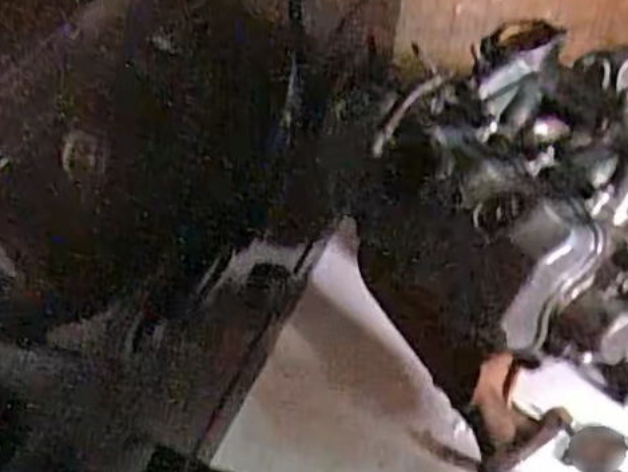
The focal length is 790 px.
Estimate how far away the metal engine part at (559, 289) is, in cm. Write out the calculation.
Opposite edges: (597, 224), (507, 348)
Actual span ~ 12.8 cm
Span in pixels = sqrt((597 - 507)**2 + (348 - 224)**2) = 153 px
Distance = focal length * actual span / span in pixels = 790 * 12.8 / 153 = 66.1 cm
